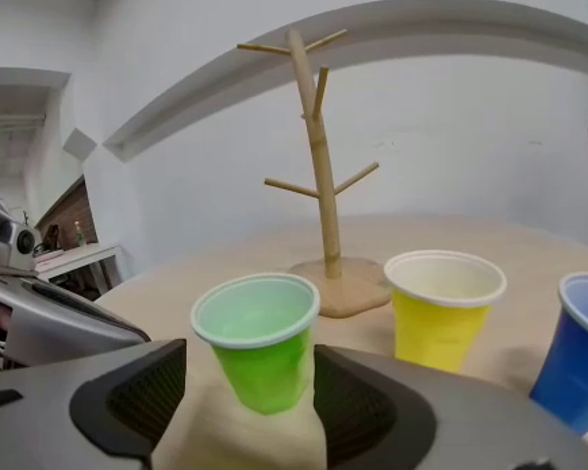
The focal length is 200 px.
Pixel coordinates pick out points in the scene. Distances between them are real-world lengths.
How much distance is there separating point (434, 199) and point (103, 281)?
2391 millimetres

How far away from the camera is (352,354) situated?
0.091 metres

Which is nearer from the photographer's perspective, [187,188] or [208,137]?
[208,137]

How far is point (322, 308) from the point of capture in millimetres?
212

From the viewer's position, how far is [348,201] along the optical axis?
2.680ft

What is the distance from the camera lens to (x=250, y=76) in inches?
30.72

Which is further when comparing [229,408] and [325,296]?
[325,296]

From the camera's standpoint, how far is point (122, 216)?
111.7 cm

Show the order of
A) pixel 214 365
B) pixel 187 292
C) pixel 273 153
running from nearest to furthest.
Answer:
1. pixel 214 365
2. pixel 187 292
3. pixel 273 153

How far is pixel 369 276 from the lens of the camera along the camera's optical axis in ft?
0.879

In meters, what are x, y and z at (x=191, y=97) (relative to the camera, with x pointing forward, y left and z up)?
(0.880, 0.512, 0.747)

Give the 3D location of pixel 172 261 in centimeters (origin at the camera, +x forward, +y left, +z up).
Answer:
(49.9, 33.6, -7.4)

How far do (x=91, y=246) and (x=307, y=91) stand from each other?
1.782m

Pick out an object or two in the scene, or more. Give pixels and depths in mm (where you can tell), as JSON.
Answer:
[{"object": "wooden mug tree", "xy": [316, 150], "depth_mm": 237}, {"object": "yellow cup", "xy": [442, 304]}, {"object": "green cup", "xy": [260, 345], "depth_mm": 84}]

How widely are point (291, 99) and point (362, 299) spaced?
0.840 metres

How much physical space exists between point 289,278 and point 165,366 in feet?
0.285

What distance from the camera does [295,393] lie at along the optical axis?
0.110m

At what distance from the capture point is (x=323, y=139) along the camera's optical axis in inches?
9.23
